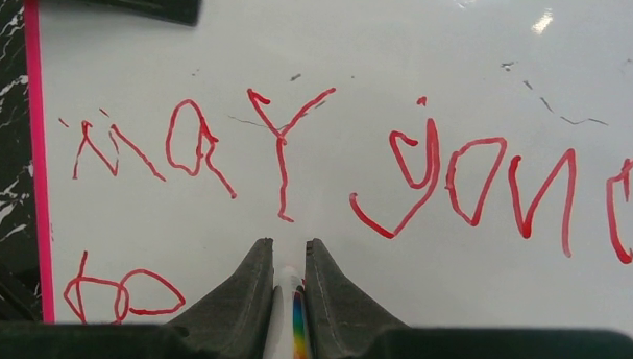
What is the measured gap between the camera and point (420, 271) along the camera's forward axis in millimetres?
185

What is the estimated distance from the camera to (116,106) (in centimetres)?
18.1

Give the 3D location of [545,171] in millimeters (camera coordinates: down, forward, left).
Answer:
(-3, 170, -84)

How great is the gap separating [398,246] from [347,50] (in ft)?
0.259

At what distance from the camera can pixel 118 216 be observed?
0.194m

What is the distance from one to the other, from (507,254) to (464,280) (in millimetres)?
19

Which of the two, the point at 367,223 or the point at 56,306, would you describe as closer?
the point at 367,223

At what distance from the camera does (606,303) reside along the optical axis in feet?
0.590

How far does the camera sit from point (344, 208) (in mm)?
182

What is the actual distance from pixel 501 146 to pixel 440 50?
0.042 meters

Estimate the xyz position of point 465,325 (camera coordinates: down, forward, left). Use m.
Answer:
(0.060, 0.188, -0.062)

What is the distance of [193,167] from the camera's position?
0.184 m

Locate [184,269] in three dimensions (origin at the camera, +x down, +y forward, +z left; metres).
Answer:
(0.040, 0.198, 0.059)

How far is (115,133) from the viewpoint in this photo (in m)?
0.184

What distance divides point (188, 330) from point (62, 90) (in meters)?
0.150

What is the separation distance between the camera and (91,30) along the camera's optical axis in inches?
6.85

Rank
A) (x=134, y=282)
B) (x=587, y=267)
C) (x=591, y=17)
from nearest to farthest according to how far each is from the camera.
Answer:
(x=591, y=17) → (x=587, y=267) → (x=134, y=282)

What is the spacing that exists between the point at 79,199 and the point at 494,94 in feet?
0.575

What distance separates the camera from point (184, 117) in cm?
17.9

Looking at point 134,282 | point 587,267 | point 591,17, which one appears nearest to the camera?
point 591,17

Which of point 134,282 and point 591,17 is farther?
point 134,282

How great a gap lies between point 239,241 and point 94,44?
3.87 inches

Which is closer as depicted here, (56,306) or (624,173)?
(624,173)
